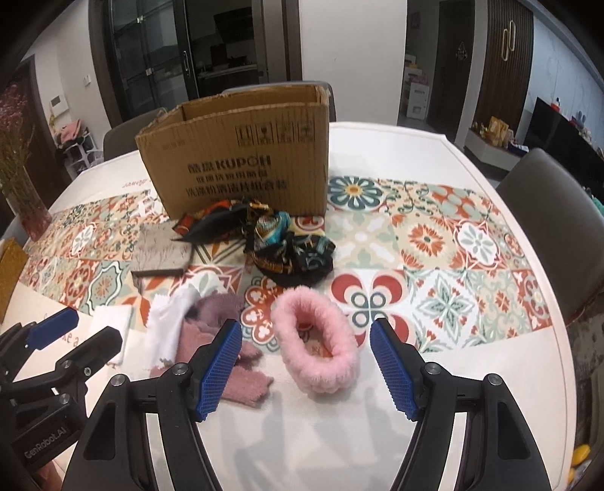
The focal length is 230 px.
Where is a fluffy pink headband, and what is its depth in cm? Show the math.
Position in the image: (301, 306)
Opposite edges: (281, 352), (349, 326)
Apparent size = sqrt((349 - 281)^2 + (352 - 326)^2) = 73 px
True size ≈ 5.1 cm
Depth = focal length * true size / apparent size = 230 * 5.1 / 73 = 16.1 cm
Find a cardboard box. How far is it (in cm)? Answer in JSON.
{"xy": [259, 144], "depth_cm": 21.7}
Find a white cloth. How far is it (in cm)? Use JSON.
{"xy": [168, 311], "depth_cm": 20.0}
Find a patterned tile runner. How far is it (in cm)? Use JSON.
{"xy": [430, 258], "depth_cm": 25.5}
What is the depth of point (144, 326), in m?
0.211
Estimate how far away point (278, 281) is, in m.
0.238
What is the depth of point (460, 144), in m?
1.941
